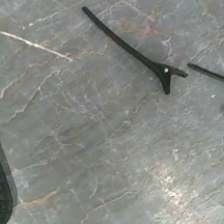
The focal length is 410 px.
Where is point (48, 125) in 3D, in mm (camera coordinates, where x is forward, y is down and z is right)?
(363, 12, -56)

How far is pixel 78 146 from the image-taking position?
1.197 feet

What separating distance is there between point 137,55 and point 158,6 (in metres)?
0.06

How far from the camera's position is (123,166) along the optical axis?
0.37 metres

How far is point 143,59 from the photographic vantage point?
376 millimetres

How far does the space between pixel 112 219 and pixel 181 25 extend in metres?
0.19

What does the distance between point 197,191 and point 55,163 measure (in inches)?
5.19

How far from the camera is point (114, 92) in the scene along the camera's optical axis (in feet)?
1.23

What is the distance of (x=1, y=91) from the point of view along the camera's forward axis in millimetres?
360

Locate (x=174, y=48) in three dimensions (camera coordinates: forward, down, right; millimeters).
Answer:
(391, -62, 61)

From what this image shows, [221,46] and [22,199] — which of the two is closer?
[22,199]

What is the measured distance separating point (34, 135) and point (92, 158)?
0.06 metres

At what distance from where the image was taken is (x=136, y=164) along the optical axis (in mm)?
371

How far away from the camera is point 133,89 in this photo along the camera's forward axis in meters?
0.38

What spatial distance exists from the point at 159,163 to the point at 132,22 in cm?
13.5

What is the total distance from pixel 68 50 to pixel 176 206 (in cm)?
17.3

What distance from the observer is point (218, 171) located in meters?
0.38

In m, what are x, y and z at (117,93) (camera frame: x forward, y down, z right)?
(0.376, -0.017, 0.005)

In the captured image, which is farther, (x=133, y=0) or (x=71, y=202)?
(x=133, y=0)

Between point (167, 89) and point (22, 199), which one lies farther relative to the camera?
point (167, 89)

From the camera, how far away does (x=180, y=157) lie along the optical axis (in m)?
0.38
